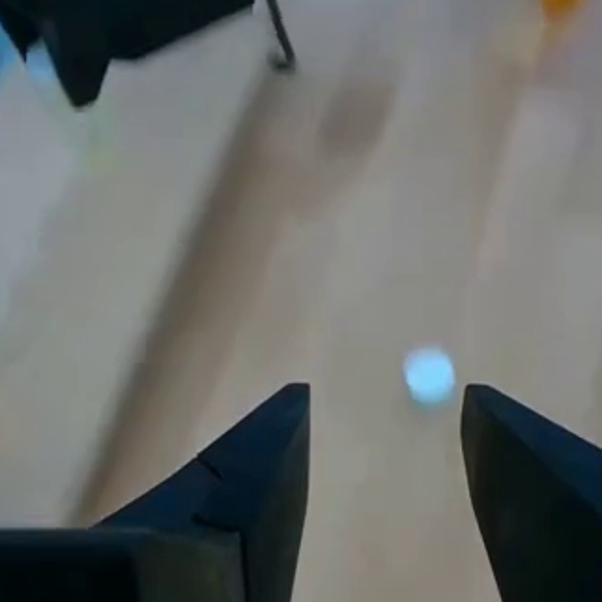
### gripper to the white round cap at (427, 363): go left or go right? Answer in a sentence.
Horizontally, the white round cap at (427, 363) is offset from the gripper to the right.

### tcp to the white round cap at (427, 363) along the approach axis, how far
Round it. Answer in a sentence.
Ignoring sideways offset, the white round cap at (427, 363) is ahead of the fingertips along the gripper's axis by 8 inches.

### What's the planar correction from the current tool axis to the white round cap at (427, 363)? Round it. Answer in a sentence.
The in-plane displacement from the gripper axis to the white round cap at (427, 363) amounts to 2 inches to the right and 3 inches down.

